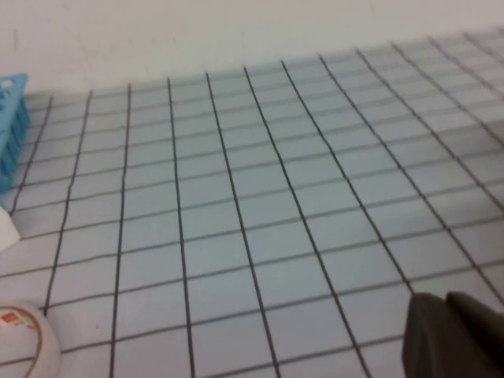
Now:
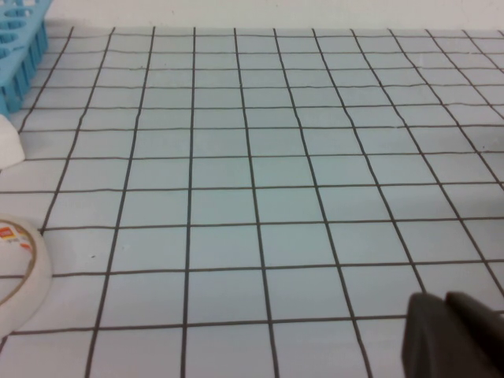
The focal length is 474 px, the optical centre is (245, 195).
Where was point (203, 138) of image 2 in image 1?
[188, 187]
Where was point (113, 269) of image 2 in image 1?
[117, 336]
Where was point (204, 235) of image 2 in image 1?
[201, 287]
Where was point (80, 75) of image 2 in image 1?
[64, 144]
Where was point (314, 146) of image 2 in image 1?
[296, 178]
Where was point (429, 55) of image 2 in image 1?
[397, 67]
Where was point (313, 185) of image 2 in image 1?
[300, 217]
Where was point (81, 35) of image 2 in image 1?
[60, 103]
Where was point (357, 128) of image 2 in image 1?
[335, 153]
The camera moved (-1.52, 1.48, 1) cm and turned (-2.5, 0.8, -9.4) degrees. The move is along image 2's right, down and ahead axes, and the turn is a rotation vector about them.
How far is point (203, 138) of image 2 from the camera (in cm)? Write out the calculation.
Match in image 1: (188, 187)
Lens distortion: small
Corrected for the turn = (188, 187) rotated by (2.5, -0.8, 9.4) degrees = (185, 157)
Shift in y = 157 − 138 = 19 px
Pixels from centre = 157 − 195 = -38 px
Depth = (focal length × move down − pixels from centre × move ahead) / shift = (474 × 1.48 − (-38) × 1) / 19 = (701.52 − (-38)) / 19 = 739.52 / 19 = 38.9 cm
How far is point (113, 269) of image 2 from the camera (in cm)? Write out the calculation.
Match in image 1: (117, 336)
Lens distortion: small
Corrected for the turn = (117, 336) rotated by (2.5, -0.8, 9.4) degrees = (92, 291)
Shift in y = 291 − 269 = 22 px
Pixels from centre = 291 − 195 = 96 px
Depth = (focal length × move down − pixels from centre × move ahead) / shift = (474 × 1.48 − 96 × 1) / 22 = (701.52 − 96) / 22 = 605.52 / 22 = 27.5 cm
